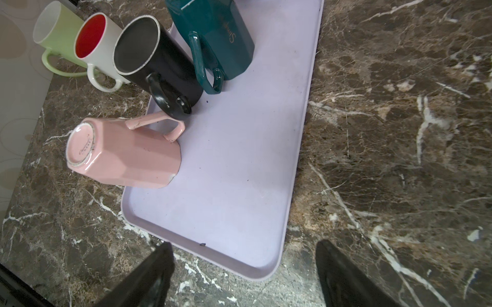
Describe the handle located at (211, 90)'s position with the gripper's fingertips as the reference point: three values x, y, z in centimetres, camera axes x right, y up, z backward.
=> (-4.8, 13.1, -14.4)
